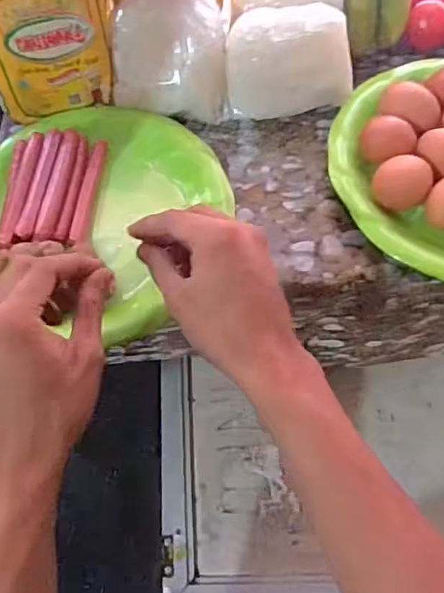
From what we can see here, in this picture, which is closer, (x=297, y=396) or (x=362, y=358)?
(x=297, y=396)

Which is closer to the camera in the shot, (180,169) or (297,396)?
(297,396)

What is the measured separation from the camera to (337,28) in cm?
48.6

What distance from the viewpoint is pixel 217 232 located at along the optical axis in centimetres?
35.1

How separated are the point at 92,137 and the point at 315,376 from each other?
31.6 centimetres

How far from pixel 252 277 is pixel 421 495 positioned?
16.47 inches

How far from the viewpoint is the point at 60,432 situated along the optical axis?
1.067 feet

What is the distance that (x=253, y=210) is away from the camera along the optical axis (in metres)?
0.501

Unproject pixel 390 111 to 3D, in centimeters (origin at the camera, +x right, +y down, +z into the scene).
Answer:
(15.1, -16.7, 51.5)

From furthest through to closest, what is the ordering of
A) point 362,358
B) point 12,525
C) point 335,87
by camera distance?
1. point 362,358
2. point 335,87
3. point 12,525

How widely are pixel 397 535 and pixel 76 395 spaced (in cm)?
19.2

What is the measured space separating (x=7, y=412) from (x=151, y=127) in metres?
0.305

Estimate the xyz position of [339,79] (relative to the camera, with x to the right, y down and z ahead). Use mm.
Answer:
(107, -198, 514)

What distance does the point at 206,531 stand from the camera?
586 millimetres

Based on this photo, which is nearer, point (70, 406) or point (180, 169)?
point (70, 406)

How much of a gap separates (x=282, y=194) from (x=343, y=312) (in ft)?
0.385

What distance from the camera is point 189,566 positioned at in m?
0.571

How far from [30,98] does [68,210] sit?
0.133 metres

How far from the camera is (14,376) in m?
0.317

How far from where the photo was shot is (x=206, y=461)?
617mm

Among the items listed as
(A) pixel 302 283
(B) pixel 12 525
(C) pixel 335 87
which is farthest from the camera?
(C) pixel 335 87

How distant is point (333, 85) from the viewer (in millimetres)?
513

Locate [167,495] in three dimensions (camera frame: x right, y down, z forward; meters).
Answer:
(-0.057, 0.203, 0.599)
